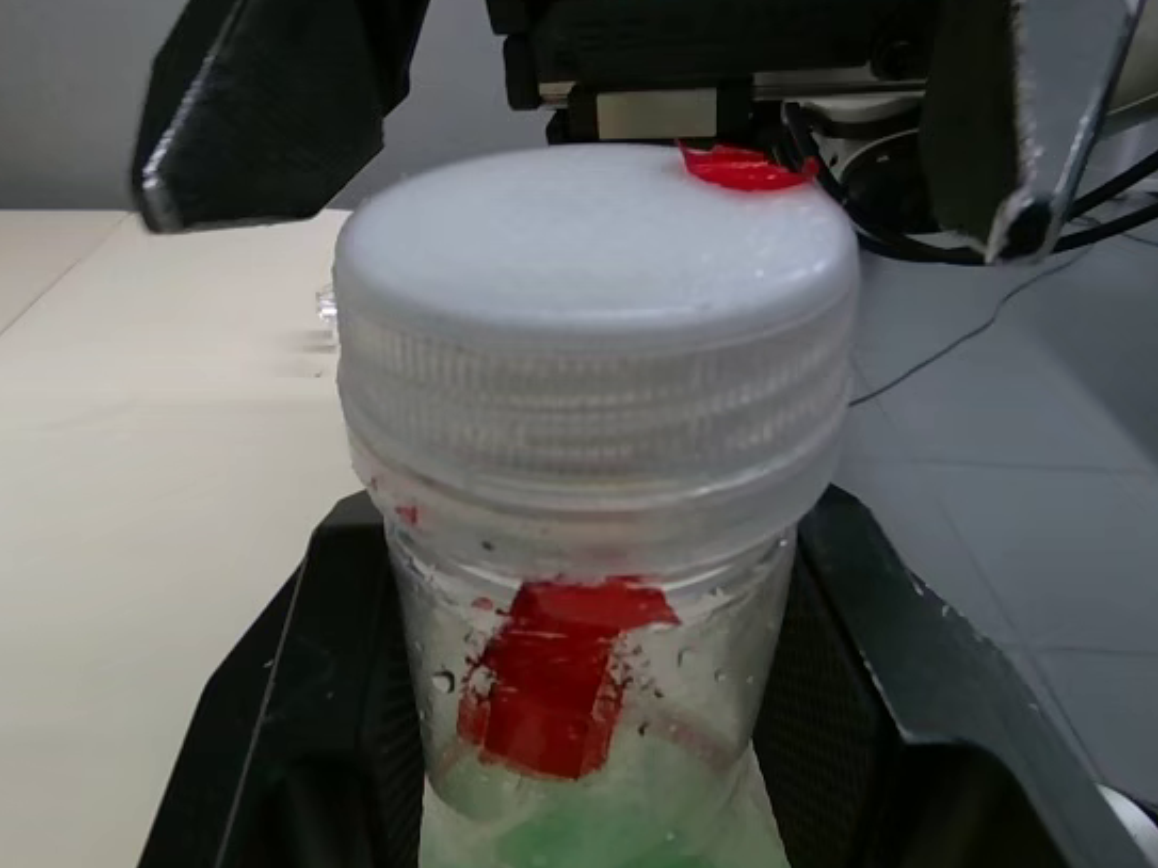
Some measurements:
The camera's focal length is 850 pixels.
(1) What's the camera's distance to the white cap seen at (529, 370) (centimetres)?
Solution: It's 5.2 cm away.
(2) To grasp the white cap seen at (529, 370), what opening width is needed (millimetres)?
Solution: It's about 35 mm across.
